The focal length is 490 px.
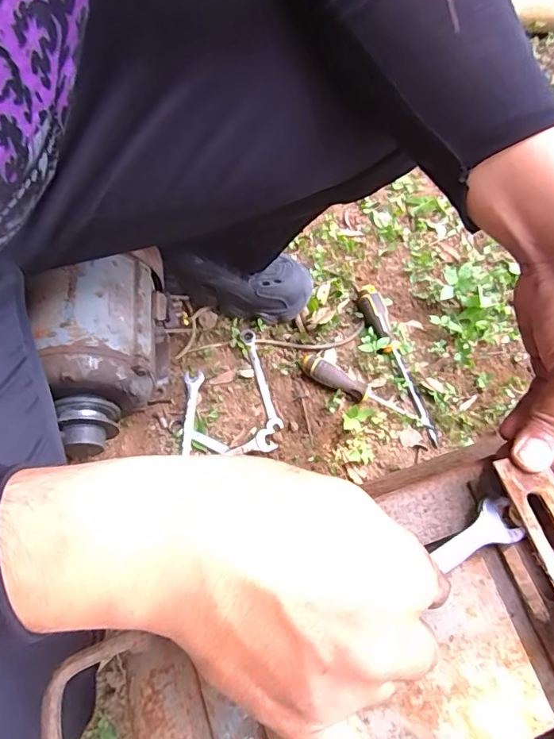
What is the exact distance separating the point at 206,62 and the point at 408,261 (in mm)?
485

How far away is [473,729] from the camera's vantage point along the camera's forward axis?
228 mm

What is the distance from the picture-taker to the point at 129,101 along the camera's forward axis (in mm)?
373

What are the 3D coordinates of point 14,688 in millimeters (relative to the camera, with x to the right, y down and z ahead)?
(-154, 189, 284)

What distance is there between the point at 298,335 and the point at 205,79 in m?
0.385

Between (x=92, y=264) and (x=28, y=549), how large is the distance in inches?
17.18

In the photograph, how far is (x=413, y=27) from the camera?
269 millimetres

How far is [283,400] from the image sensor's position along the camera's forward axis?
25.64 inches

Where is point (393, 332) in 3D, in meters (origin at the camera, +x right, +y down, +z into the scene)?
(0.168, -0.053, 0.702)

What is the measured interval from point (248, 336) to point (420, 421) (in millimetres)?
260

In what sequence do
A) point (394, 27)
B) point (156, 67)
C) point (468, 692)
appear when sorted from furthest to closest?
point (156, 67) > point (394, 27) > point (468, 692)

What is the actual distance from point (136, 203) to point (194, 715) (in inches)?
14.16

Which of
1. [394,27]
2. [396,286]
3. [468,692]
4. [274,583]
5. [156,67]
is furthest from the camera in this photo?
[396,286]

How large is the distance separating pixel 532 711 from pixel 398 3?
370 millimetres

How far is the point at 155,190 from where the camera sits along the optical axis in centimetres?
40.2

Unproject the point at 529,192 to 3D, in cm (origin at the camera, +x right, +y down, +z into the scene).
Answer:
(13.5, -9.4, 26.1)

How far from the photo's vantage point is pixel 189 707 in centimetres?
23.7

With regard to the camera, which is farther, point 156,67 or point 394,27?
point 156,67

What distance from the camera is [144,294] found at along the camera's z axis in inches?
22.12

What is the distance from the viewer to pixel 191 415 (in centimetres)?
62.4

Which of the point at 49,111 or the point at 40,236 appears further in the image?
the point at 40,236

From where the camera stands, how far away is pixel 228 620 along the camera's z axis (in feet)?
0.522
